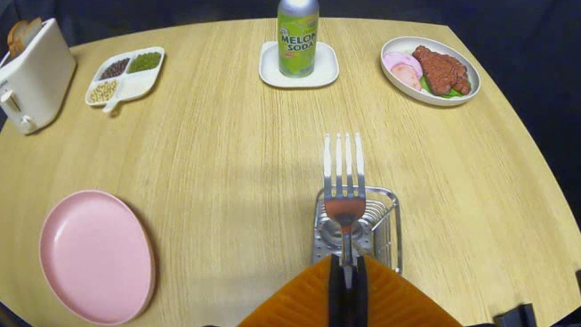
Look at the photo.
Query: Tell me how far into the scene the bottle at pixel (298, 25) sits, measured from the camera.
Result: 37.9 centimeters.
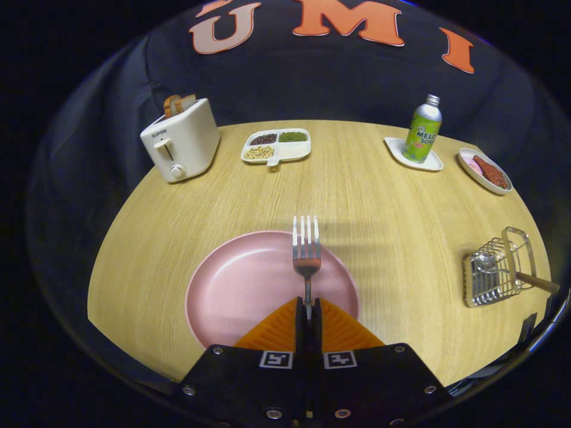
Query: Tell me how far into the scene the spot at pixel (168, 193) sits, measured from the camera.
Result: 39.8 centimeters.
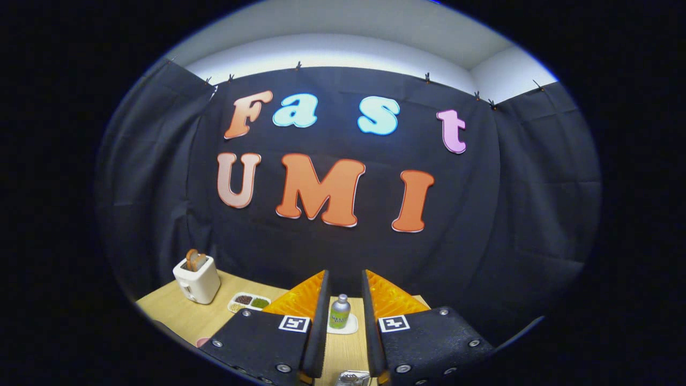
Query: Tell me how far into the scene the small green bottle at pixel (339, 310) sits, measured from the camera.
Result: 42.7 centimeters.
